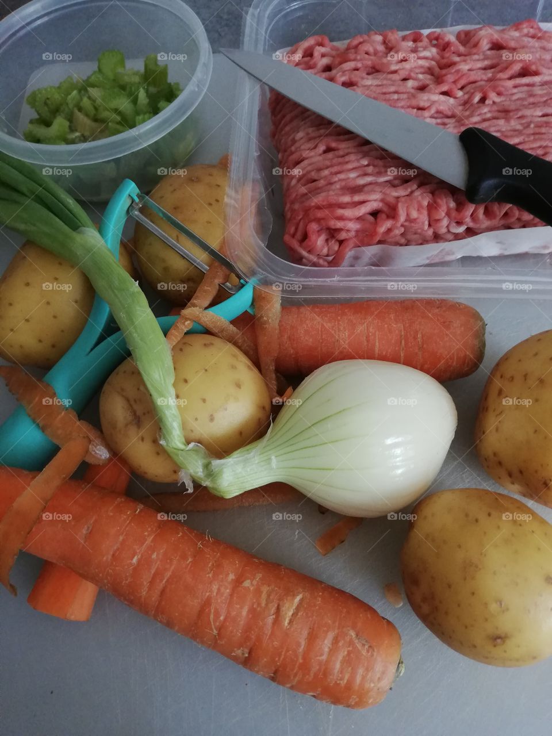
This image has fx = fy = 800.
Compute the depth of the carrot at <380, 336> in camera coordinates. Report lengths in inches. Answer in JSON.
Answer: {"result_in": 13.9}
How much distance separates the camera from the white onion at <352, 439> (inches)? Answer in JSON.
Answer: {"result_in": 12.1}
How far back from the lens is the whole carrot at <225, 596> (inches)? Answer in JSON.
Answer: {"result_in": 12.4}
